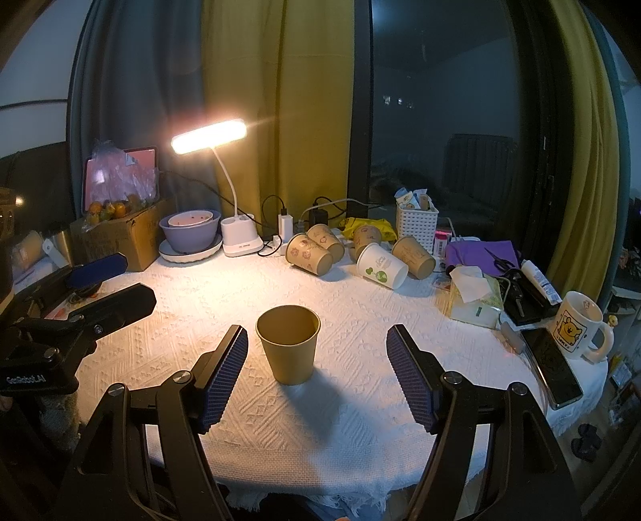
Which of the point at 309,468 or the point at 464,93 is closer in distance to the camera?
the point at 309,468

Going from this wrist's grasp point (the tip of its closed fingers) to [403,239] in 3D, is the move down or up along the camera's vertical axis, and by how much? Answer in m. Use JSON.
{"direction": "up", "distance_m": 0.087}

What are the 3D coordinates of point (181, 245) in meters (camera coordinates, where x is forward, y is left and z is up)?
(0.541, 0.332, 0.041)

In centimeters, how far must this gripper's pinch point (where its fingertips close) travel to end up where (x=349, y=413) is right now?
17.2

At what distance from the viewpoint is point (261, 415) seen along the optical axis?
231 mm

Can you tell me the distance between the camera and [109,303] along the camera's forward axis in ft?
0.30

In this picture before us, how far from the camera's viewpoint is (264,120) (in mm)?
520

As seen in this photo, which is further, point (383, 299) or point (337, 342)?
point (383, 299)

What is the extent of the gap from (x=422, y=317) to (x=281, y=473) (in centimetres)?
32.0

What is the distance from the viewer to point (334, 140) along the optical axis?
55.9 centimetres

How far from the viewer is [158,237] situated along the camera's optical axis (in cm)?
56.2

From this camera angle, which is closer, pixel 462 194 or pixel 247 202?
pixel 247 202

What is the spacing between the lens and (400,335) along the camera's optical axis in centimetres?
9.9

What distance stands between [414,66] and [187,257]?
84.0 centimetres

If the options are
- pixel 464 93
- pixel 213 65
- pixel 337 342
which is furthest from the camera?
pixel 464 93

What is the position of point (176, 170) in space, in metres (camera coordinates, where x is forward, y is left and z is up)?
(0.600, 0.408, 0.266)

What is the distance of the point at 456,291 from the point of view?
1.175ft

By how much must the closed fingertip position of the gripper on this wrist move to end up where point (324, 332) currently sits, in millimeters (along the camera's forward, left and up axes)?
(233, -10, -69)

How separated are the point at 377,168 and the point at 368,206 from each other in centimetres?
11.7

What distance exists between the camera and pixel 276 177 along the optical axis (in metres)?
0.62

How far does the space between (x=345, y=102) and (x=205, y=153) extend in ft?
1.23

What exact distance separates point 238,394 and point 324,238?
383 mm

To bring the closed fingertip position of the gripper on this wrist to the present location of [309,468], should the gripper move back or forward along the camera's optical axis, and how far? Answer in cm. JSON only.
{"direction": "forward", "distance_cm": 4.7}

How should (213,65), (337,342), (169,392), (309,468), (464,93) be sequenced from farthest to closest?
1. (464,93)
2. (213,65)
3. (337,342)
4. (309,468)
5. (169,392)

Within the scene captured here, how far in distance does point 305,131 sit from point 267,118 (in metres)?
0.10

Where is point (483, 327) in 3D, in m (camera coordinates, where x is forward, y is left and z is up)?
(0.339, -0.283, -0.111)

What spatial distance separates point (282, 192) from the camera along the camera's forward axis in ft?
2.05
